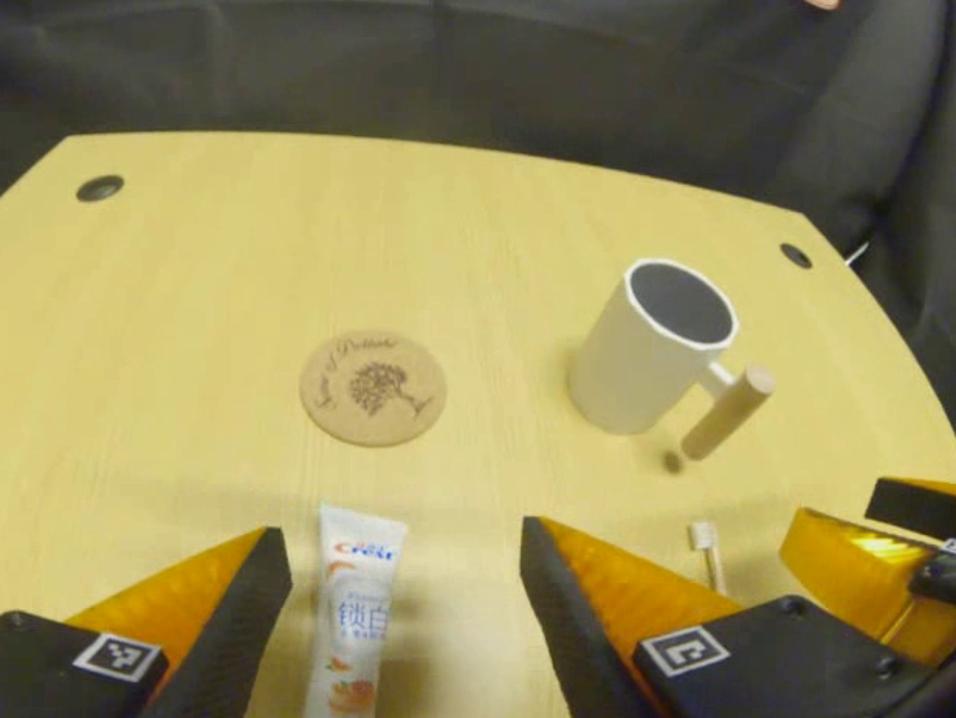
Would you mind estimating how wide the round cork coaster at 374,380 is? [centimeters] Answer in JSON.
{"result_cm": 9.8}
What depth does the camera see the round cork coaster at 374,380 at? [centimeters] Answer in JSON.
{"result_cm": 33.1}
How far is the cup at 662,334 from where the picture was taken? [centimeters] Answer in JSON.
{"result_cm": 24.9}
